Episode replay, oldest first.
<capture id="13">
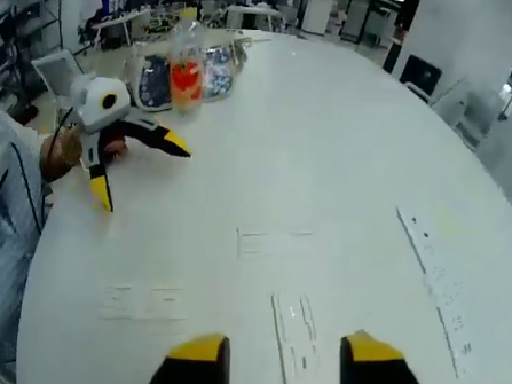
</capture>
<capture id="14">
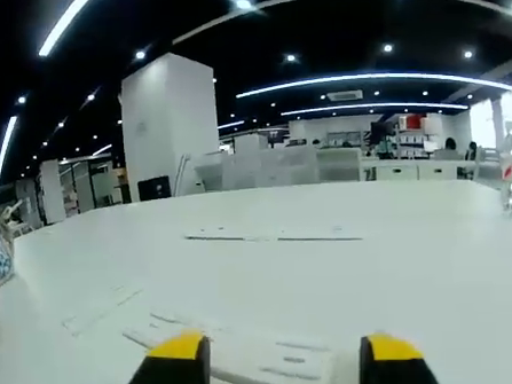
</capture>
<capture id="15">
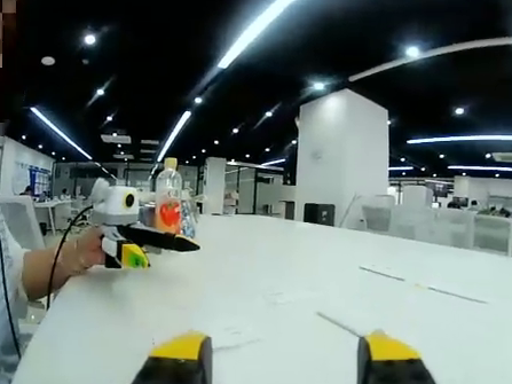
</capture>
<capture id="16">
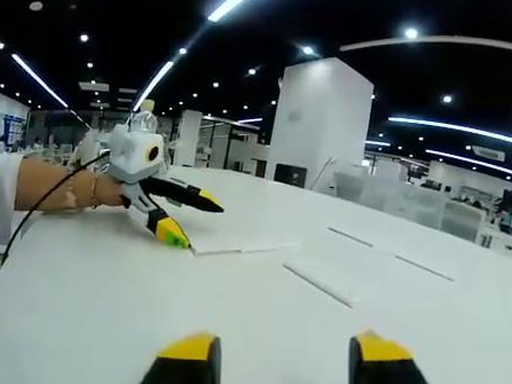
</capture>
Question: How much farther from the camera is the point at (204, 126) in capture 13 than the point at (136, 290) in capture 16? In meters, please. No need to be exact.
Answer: 0.27 meters

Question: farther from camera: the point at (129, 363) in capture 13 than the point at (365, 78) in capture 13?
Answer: no

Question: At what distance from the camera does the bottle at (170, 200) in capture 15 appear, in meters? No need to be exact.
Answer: 0.52 meters

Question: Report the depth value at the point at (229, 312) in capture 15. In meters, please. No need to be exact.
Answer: 0.27 meters

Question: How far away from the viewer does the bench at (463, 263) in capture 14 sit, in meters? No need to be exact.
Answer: 0.17 meters

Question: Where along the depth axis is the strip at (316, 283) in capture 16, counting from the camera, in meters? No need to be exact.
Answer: 0.25 meters

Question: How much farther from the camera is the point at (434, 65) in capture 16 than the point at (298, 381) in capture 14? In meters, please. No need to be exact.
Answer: 2.20 meters

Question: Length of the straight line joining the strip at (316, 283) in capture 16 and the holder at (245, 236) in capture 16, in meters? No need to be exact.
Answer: 0.16 meters

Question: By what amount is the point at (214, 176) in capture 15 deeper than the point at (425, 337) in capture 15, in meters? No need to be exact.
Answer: 5.54 meters

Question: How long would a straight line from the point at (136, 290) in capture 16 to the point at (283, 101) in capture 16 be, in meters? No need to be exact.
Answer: 3.51 meters

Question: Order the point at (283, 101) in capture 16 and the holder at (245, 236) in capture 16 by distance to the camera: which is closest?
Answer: the holder at (245, 236) in capture 16

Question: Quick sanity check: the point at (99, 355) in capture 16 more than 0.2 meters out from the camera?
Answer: no

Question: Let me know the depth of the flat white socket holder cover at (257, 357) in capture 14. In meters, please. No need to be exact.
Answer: 0.12 meters

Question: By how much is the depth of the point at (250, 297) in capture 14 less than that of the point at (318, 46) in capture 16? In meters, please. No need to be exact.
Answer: 2.66 meters

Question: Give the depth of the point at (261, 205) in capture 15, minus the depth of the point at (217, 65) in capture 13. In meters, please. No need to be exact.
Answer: 4.60 meters

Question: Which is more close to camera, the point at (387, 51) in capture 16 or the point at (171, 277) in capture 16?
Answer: the point at (171, 277) in capture 16

